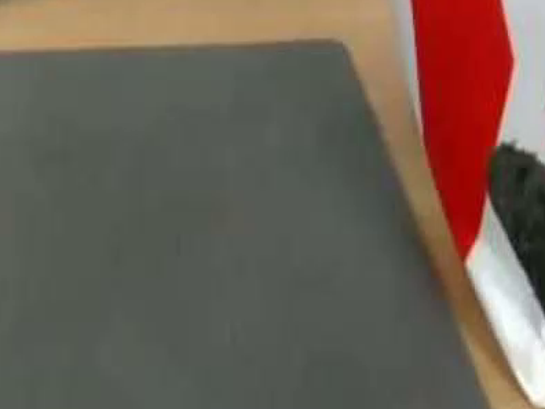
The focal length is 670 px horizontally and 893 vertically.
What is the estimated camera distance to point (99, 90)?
508 mm

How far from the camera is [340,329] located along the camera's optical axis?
0.288 meters

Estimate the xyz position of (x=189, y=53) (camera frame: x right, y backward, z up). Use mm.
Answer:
(-73, -576, 99)

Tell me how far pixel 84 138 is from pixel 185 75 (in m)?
0.118

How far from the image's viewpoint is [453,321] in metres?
0.293

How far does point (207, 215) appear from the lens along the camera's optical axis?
0.357 m

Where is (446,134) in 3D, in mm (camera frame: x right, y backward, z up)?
(65, -272, 21)

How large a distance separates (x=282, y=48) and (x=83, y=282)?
0.323 meters

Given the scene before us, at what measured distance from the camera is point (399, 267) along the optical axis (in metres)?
0.322

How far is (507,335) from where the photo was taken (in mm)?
260

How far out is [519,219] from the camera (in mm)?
124

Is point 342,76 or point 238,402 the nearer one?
point 238,402

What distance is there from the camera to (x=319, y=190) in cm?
38.1

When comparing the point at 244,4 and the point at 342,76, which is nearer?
the point at 342,76

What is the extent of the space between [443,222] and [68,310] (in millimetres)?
187

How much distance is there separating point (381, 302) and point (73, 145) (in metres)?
0.222

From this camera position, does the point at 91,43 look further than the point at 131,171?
Yes

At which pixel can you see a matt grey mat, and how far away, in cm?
(103, 212), 35.8 cm
